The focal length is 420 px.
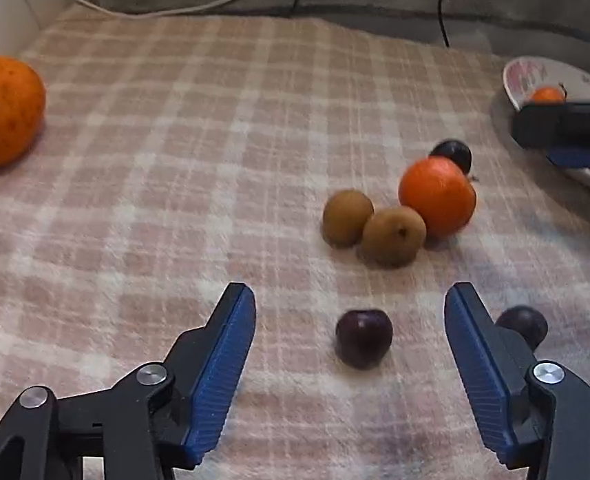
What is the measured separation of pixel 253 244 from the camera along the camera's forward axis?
20.0cm

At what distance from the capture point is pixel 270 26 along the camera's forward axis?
33.7cm

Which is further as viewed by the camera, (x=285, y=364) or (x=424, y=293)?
(x=424, y=293)

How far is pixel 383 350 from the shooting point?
6.53 inches

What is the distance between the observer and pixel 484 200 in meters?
0.237

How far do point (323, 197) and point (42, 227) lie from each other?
0.151 meters

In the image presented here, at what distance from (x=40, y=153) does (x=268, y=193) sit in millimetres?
145

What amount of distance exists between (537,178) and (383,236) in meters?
0.149

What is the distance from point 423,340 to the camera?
17.6 centimetres

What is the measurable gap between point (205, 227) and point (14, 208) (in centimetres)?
11.1

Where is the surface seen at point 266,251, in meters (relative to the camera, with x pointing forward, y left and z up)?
(0.199, 0.013, -0.005)

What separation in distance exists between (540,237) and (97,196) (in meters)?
0.252

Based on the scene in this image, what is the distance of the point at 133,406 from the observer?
0.239 ft

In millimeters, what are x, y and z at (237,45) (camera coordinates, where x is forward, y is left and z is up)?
(314, 50, 154)

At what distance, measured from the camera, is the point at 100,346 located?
15.9cm

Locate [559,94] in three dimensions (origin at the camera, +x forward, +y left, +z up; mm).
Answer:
(260, -198, 106)

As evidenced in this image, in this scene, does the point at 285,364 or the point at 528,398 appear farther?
the point at 285,364

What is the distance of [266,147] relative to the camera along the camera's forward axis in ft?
0.803

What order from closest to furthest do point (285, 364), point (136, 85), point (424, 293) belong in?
point (285, 364) → point (424, 293) → point (136, 85)

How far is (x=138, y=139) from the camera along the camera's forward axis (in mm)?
237

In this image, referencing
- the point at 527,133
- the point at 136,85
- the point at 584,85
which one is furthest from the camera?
the point at 584,85

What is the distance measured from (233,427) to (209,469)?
1.9cm

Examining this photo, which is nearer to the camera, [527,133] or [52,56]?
[527,133]
